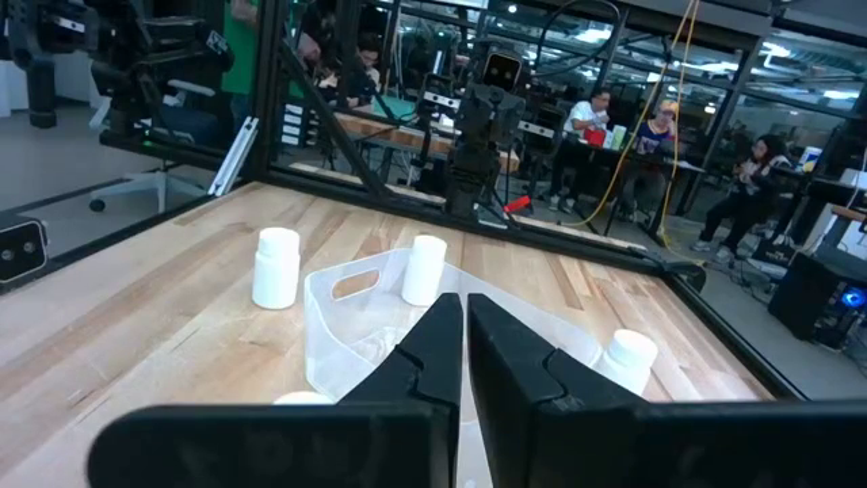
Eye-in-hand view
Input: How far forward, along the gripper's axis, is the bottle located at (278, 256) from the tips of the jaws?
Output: 28.1 centimetres
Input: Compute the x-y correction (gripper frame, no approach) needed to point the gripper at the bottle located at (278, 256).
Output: 15.1 centimetres to the left, 10.1 centimetres down
